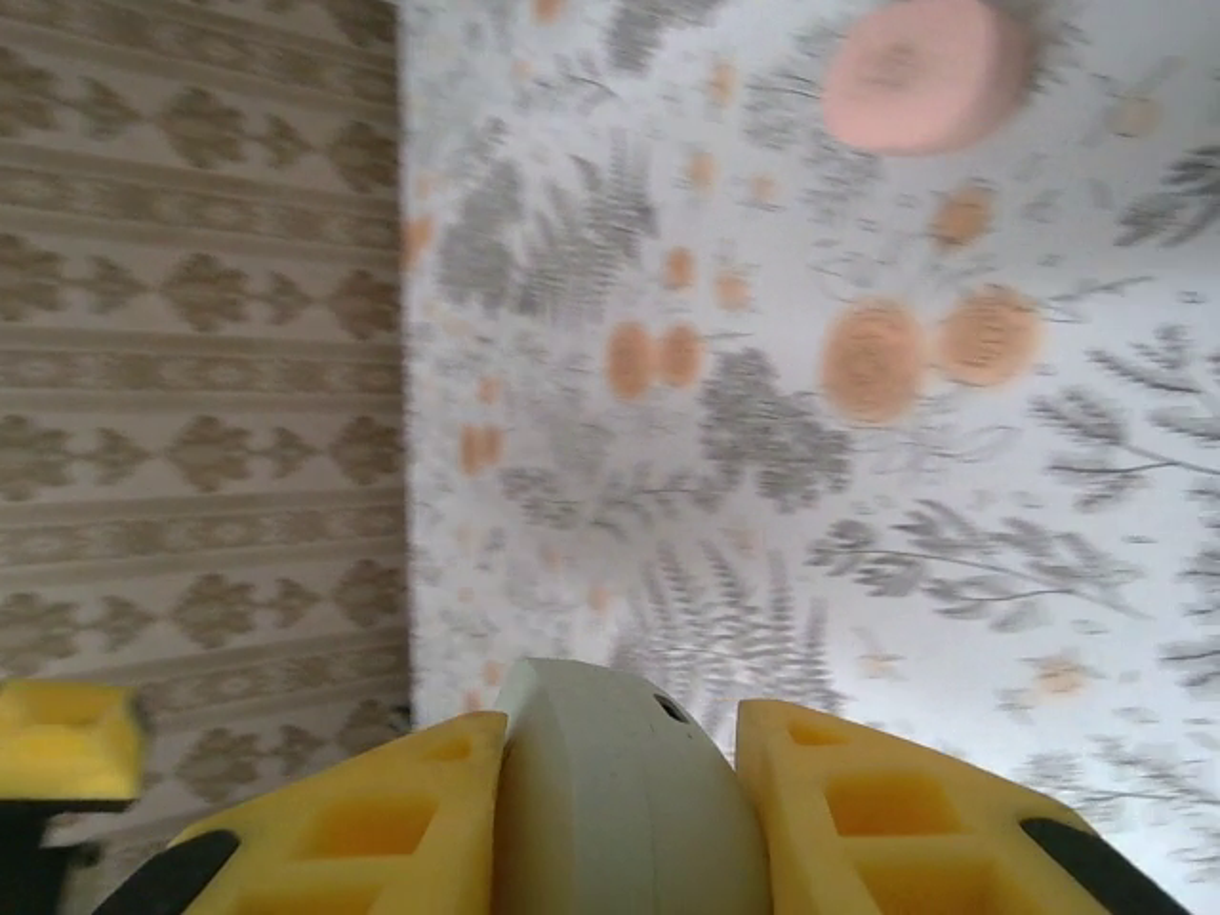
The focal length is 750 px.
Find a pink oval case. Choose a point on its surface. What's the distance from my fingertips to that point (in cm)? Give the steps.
Where the fingertips would meet: at (625, 740), depth ≈ 9.3 cm
Pink oval case: at (929, 75), depth ≈ 20.3 cm
Ahead = object depth - fingertip depth = 20.3 - 9.3 = 11.0 cm
Right of the fingertips ≈ 8.5 cm
Down from the fingertips ≈ -14.1 cm
Straight-line distance = √(ahead² + right² + down²) = √(11.0² + 8.5² + (-14.1)²) = 19.8 cm
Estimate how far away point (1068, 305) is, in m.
0.200
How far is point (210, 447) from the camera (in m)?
0.658
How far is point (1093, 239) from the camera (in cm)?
19.4
